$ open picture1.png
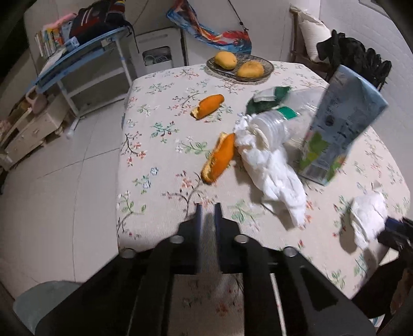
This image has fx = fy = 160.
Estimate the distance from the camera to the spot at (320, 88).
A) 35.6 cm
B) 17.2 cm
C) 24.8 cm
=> B) 17.2 cm
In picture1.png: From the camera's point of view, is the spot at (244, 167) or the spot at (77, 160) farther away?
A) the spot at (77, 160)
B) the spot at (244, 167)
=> A) the spot at (77, 160)
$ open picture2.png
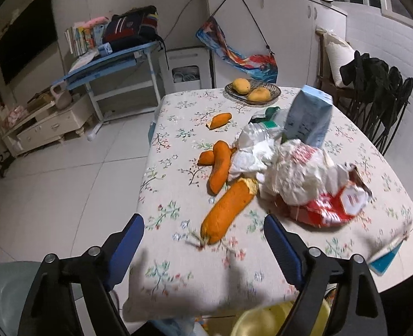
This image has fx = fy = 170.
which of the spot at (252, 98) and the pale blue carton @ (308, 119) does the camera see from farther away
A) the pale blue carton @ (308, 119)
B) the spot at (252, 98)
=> B) the spot at (252, 98)
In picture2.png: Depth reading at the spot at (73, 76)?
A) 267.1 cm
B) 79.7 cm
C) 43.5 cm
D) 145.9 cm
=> B) 79.7 cm
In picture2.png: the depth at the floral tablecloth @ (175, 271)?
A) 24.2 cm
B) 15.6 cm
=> B) 15.6 cm
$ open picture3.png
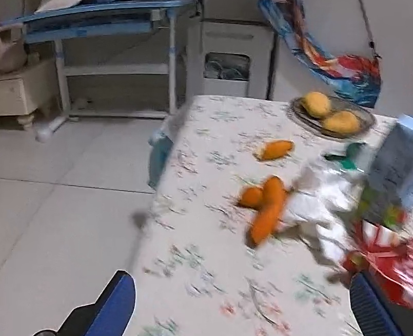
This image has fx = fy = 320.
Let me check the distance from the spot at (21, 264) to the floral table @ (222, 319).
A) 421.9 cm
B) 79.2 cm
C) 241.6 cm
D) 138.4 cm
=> B) 79.2 cm
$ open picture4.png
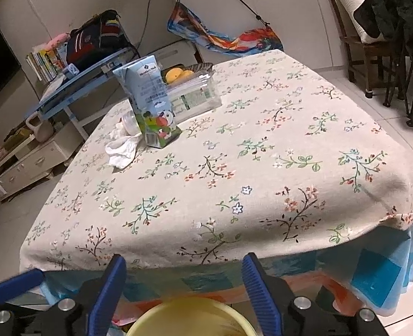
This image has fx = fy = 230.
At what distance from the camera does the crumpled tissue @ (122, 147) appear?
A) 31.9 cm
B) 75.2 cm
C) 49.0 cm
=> A) 31.9 cm
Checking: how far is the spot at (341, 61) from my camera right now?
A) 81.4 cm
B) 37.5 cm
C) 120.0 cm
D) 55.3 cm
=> C) 120.0 cm
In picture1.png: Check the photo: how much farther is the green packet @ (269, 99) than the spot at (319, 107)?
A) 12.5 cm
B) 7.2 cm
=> B) 7.2 cm
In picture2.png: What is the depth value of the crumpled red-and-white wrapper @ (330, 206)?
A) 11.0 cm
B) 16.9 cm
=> B) 16.9 cm
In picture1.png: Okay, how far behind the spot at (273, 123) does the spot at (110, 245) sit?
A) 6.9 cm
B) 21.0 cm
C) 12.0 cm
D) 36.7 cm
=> D) 36.7 cm
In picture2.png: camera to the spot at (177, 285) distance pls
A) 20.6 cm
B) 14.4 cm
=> B) 14.4 cm
